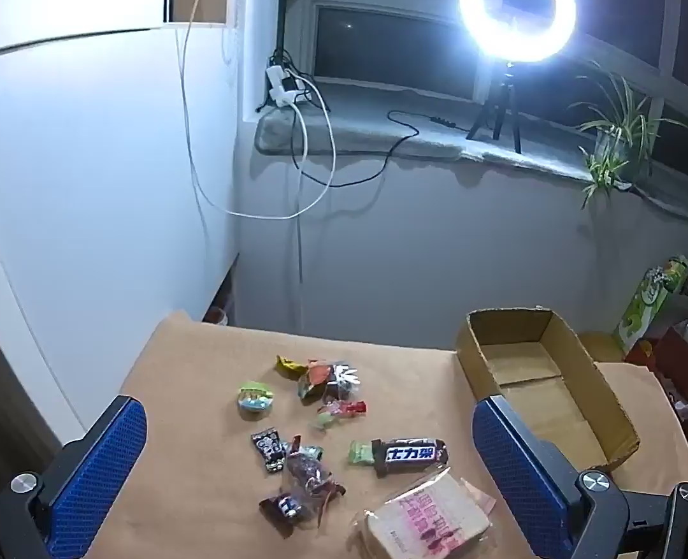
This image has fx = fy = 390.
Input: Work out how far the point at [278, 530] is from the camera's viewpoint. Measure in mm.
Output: 304
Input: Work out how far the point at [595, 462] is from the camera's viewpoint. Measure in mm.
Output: 379
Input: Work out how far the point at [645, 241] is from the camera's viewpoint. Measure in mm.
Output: 828
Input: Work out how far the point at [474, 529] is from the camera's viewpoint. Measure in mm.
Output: 292
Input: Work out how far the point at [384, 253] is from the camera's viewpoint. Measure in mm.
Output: 906
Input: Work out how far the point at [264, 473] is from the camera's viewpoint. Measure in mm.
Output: 354
